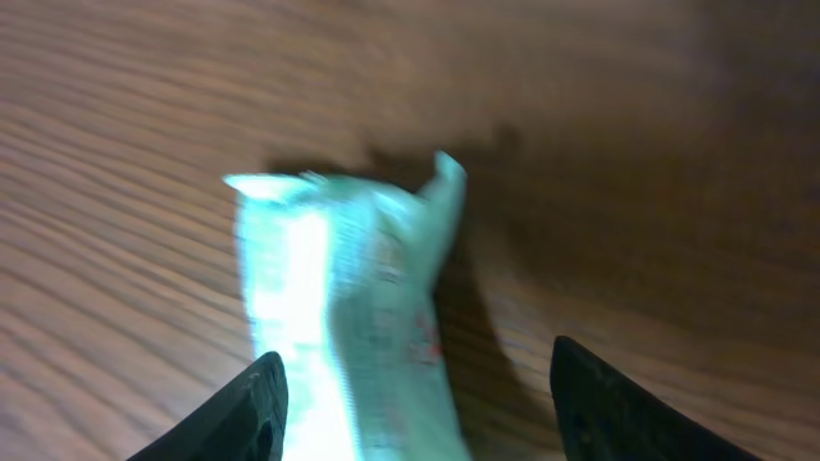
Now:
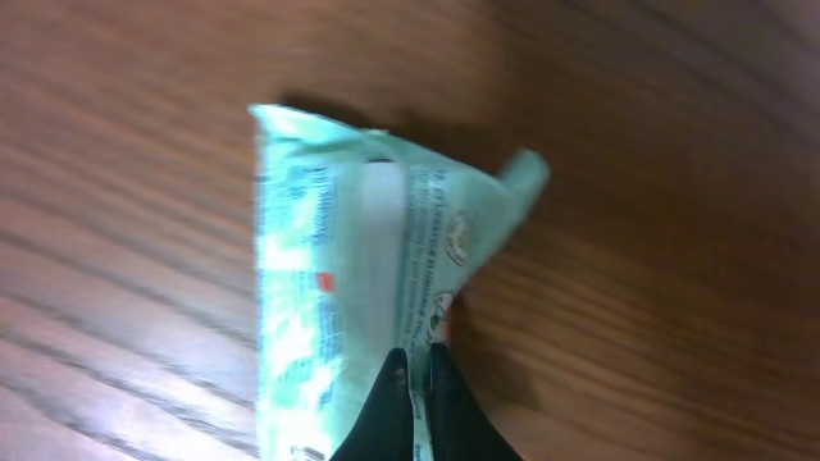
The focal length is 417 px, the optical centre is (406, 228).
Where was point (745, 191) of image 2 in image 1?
[704, 183]
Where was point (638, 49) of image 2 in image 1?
[514, 43]
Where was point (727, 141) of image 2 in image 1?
[661, 124]
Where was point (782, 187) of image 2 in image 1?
[771, 171]
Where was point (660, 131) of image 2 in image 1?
[558, 128]
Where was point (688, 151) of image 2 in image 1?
[603, 145]
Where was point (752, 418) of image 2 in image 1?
out of view
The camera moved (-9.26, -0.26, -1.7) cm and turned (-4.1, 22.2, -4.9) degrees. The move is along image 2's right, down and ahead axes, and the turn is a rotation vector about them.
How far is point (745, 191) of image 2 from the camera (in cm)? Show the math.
In image 1: (704, 183)
Lens distortion: small
With the camera's turn undone = (704, 183) rotated by (4.1, -22.2, 4.9) degrees = (510, 178)
Parallax in x = 510 - 745 = -235 px
Pixels from centre = 510 - 406 = 104 px
Depth = (focal length * move right - pixels from centre * move ahead) / parallax = (417 * (-9.26) - 104 * (-1.7)) / (-235) = (-3861.42 - (-176.8)) / (-235) = -3684.62 / (-235) = 15.7 cm
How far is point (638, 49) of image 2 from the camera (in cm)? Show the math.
In image 1: (514, 43)
Lens distortion: small
With the camera's turn undone = (514, 43) rotated by (4.1, -22.2, 4.9) degrees = (367, 15)
Parallax in x = 367 - 638 = -271 px
Pixels from centre = 367 - 406 = -39 px
Depth = (focal length * move right - pixels from centre * move ahead) / parallax = (417 * (-9.26) - (-39) * (-1.7)) / (-271) = (-3861.42 - 66.3) / (-271) = -3927.72 / (-271) = 14.5 cm
